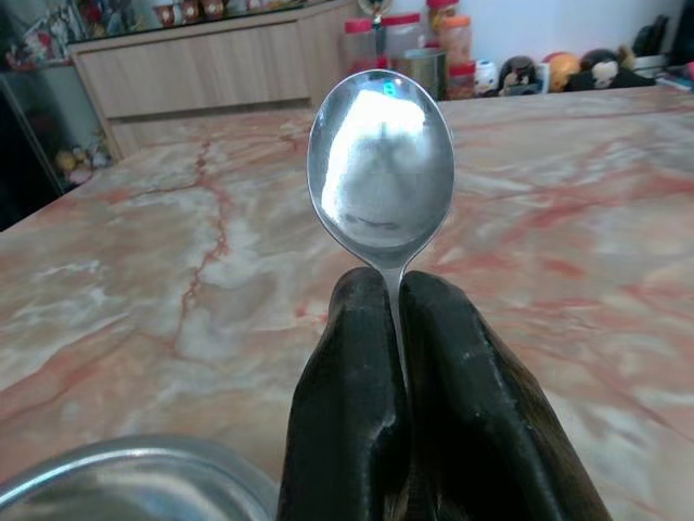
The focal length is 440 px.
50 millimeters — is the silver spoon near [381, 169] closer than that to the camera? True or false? False.
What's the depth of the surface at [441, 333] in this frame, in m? About 0.071 meters from the camera.
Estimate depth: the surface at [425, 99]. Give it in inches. 4.8 inches or so.
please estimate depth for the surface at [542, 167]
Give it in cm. Roughly 44.9 centimeters from the viewpoint.
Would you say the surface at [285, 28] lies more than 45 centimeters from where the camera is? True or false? True.
